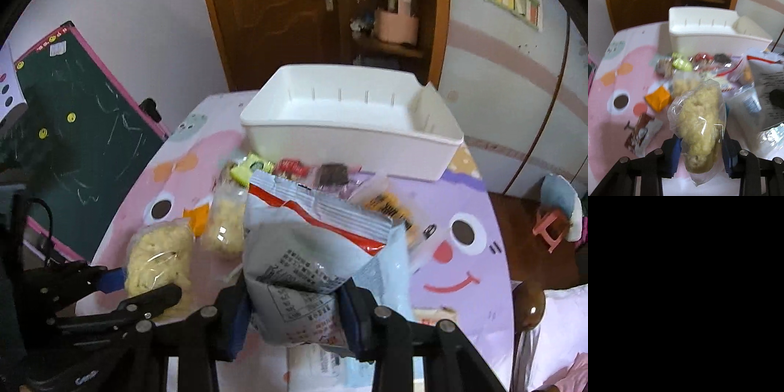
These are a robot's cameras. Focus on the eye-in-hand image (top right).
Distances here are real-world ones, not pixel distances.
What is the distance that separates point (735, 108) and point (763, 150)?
0.105 metres

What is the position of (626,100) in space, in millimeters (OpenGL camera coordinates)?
(-137, -4, -248)

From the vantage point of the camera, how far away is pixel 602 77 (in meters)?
0.287

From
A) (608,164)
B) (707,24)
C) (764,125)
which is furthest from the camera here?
(707,24)

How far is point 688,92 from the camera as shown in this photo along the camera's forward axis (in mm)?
116

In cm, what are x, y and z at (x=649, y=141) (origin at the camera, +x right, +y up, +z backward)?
(-6.8, -7.9, -19.7)

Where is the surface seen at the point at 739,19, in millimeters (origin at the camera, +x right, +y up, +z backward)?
(225, 356, -402)

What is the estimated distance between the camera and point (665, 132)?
21.3 centimetres

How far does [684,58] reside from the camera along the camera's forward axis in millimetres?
278

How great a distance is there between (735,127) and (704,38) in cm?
21.3

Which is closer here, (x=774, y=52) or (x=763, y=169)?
(x=763, y=169)

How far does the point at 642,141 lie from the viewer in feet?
0.617

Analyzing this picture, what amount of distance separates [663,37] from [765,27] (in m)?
1.124

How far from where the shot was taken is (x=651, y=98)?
0.761ft

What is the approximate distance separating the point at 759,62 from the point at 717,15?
16.44 inches

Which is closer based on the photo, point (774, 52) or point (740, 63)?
point (740, 63)

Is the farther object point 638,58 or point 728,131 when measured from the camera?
point 638,58

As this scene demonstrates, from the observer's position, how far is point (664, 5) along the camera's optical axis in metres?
1.084

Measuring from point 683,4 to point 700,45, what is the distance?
51.73 inches

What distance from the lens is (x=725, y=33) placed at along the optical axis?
0.803 ft

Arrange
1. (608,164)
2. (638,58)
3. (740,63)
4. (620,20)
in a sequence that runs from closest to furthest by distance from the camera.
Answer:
(608,164) → (740,63) → (638,58) → (620,20)

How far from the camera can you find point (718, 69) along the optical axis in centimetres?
27.9

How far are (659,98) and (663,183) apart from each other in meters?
0.160
